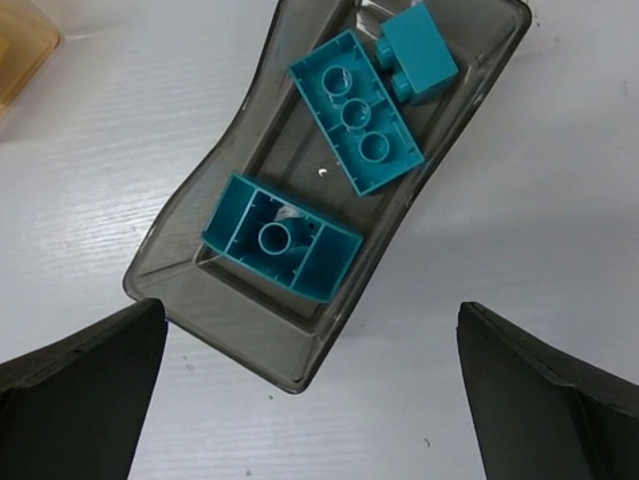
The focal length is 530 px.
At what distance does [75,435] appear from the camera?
0.099 metres

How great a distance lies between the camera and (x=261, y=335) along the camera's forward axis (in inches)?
8.75

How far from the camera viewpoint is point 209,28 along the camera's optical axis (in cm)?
25.0

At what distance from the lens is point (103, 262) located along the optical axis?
26.5cm

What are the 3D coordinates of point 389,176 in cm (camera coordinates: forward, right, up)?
(22.9, 3.0, 2.8)

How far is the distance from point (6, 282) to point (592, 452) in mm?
282

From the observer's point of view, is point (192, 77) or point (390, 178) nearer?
point (390, 178)

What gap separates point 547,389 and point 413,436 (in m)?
0.185

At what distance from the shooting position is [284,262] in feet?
0.719

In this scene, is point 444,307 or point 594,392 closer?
point 594,392

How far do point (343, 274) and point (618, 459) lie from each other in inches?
6.45

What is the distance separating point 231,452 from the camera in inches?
10.49

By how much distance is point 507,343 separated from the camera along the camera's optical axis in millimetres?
107

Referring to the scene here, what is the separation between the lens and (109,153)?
0.852ft

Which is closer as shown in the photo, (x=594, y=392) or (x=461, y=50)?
(x=594, y=392)

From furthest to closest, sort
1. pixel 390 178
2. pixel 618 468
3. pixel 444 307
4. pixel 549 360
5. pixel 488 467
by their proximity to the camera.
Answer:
pixel 444 307 > pixel 390 178 > pixel 488 467 > pixel 549 360 > pixel 618 468

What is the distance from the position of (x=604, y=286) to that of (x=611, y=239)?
22 millimetres

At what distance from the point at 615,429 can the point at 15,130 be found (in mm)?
286

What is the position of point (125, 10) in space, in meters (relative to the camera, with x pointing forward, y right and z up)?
(0.253, -0.093, 0.110)

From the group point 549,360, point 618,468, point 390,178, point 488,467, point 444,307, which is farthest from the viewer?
point 444,307

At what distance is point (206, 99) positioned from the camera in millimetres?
253

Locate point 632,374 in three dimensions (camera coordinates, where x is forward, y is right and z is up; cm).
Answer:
(24.3, 14.8, -6.4)

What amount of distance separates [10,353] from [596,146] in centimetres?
30.7
